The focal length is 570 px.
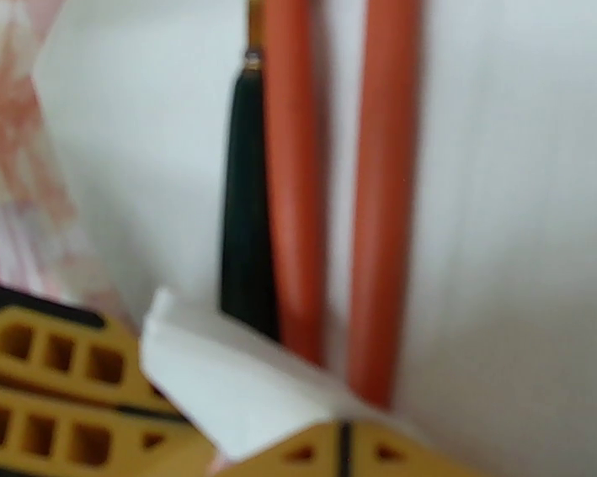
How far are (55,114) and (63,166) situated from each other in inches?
0.78

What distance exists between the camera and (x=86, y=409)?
115 millimetres

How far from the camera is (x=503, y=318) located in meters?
0.08

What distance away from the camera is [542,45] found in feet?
0.21

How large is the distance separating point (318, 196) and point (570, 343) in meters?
0.05

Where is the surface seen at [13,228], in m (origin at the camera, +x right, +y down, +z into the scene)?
(-0.147, -0.001, 0.260)

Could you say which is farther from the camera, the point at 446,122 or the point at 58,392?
the point at 58,392

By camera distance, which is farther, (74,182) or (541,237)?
(74,182)

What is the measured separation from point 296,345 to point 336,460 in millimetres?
28

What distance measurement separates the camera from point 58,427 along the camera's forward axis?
0.361 feet

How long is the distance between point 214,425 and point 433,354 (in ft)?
0.15

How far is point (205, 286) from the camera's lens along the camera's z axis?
0.13m

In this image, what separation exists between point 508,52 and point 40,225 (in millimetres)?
208

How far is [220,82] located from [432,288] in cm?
6.1

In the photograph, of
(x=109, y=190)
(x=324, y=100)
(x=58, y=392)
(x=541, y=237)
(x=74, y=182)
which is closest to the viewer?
(x=541, y=237)

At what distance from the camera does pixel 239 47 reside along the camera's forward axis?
0.348 ft

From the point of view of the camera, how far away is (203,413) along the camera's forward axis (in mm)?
106

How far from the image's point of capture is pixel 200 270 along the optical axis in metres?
0.13

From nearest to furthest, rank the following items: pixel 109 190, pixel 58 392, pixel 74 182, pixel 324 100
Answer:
1. pixel 324 100
2. pixel 58 392
3. pixel 109 190
4. pixel 74 182

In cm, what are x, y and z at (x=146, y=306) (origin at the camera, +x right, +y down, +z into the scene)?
(-4.3, 2.0, 15.5)

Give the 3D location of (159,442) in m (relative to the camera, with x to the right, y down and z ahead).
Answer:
(-0.032, 0.047, 0.118)

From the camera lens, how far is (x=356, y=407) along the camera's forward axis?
0.298 feet
